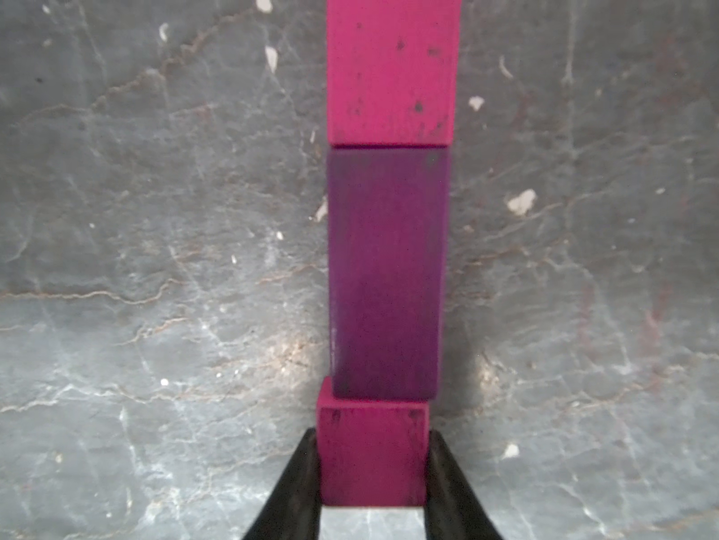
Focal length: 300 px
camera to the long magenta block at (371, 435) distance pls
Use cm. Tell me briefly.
The depth is 8.0 cm.

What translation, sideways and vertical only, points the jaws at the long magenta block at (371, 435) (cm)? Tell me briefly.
0.2 cm left and 1.5 cm up to line up with the long magenta block at (371, 435).

